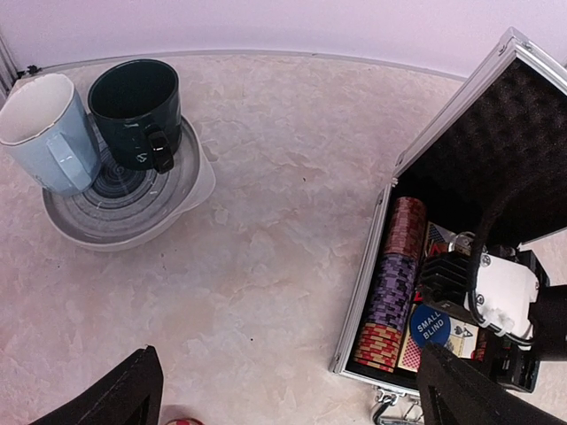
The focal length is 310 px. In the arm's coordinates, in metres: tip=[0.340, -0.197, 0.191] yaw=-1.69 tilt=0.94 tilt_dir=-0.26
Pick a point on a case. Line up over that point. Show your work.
Case: pixel (499, 135)
Going straight down, the gripper lands at: (250, 363)
Offset right in the picture ≈ 0.190 m
Offset up in the picture ≈ 0.157 m
Picture right, in the arm's axes = (cos(yaw), sin(yaw)) = (cos(-1.69), sin(-1.69)) = (-0.119, -0.993)
Picture up, in the arm's axes = (-sin(yaw), cos(yaw)) = (0.993, -0.119)
Move = offset right * picture right + offset up * picture up = 0.190 * (-0.119, -0.993) + 0.157 * (0.993, -0.119) = (0.133, -0.207) m
New position = tip + move = (0.340, -0.197) + (0.133, -0.207) = (0.473, -0.404) m
Length of the move = sqrt(0.133^2 + (-0.207)^2) = 0.246 m
Lined up already (within 0.02 m)? 0.246 >= 0.02, so no
